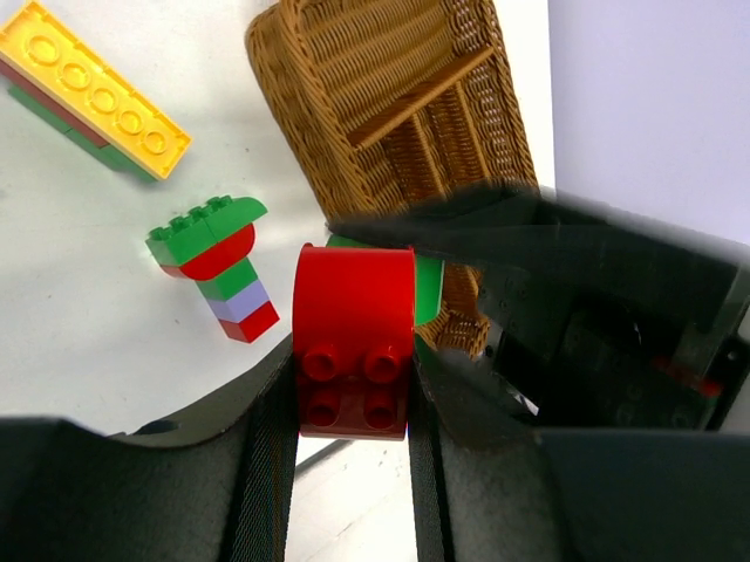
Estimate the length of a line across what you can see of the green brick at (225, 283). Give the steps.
True size ~ 4.0 cm
Endpoints: (204, 295), (253, 270)
Size in the image = sqrt((253 - 204)**2 + (295 - 270)**2) = 55 px
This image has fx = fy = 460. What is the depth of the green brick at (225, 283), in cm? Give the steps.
Depth = focal length * true size / size in the image = 460 * 4.0 / 55 = 33.5 cm
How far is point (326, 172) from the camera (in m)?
0.383
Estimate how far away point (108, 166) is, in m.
0.287
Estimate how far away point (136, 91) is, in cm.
25.0
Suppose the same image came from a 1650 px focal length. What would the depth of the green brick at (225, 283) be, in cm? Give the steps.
Depth = focal length * true size / size in the image = 1650 * 4.0 / 55 = 120.0 cm
